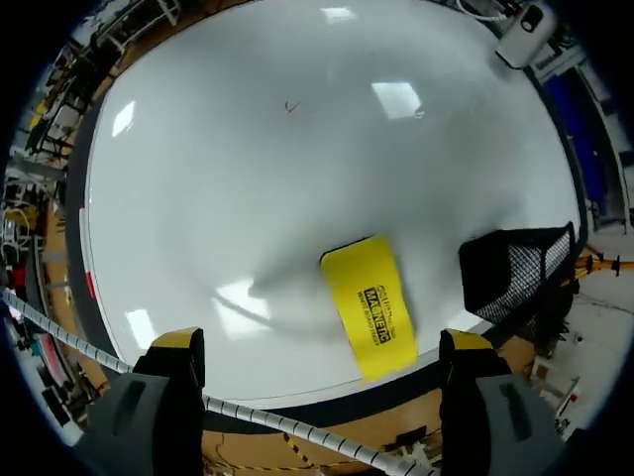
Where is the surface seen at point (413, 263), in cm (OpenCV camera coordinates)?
(7.8, 1.8, 16.5)

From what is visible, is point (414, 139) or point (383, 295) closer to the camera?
point (383, 295)

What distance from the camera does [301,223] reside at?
16.3cm

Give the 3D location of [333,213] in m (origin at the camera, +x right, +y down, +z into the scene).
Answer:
(0.009, -0.023, 0.163)

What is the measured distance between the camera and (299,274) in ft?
0.54

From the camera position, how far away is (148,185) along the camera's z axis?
0.16m

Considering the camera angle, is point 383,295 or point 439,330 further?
point 439,330

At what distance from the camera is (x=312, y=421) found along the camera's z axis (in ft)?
0.56

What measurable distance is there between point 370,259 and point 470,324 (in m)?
0.14

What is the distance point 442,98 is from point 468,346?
9.35 inches

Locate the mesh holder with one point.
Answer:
[515, 273]

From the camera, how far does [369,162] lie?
0.535ft

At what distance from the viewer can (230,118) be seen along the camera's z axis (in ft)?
0.53

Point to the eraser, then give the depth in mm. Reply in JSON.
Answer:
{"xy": [371, 302], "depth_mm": 140}

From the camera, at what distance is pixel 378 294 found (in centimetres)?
14.0

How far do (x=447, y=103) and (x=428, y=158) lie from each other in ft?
0.29

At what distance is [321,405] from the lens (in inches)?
6.63

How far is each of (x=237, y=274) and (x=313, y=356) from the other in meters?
0.10

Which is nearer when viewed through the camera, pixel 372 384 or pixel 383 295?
pixel 383 295
